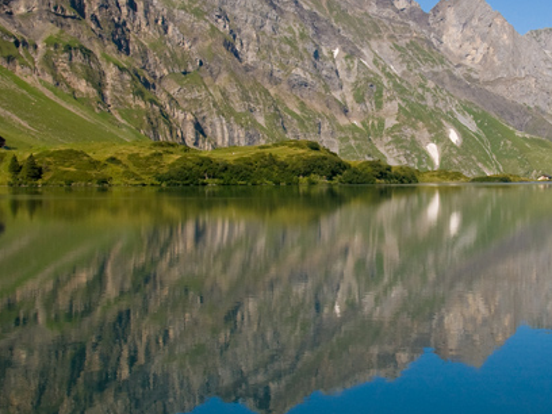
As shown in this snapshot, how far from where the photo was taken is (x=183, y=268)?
44990mm

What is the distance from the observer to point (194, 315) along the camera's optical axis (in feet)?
104

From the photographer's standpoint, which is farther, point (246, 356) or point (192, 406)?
point (246, 356)

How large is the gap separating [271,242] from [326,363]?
3441 cm

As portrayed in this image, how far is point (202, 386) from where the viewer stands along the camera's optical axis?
909 inches

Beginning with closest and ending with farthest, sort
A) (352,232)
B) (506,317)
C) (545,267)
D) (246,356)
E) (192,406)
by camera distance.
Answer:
(192,406) → (246,356) → (506,317) → (545,267) → (352,232)

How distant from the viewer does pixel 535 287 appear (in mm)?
37876

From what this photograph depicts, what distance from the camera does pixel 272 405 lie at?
2145 cm

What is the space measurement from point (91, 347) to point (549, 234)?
48462 millimetres

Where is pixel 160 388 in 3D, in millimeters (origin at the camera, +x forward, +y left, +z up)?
(22755, 3151, -5063)

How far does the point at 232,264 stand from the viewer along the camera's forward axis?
47.0 meters

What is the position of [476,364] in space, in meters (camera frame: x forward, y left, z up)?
(24.28, -6.27, -4.93)

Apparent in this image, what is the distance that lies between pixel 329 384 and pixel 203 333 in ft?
23.1

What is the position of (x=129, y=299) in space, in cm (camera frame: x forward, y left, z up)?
(3543, 625, -401)

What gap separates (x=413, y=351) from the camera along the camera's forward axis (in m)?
26.1

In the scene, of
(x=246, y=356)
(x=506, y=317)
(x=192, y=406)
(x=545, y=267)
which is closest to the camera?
(x=192, y=406)

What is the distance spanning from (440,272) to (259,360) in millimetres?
20396

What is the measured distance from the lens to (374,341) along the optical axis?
2741 cm

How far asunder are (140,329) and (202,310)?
3852 millimetres

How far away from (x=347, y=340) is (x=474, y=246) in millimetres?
31706

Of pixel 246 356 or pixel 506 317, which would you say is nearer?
pixel 246 356

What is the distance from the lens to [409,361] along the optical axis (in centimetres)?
2482

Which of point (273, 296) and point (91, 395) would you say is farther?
point (273, 296)
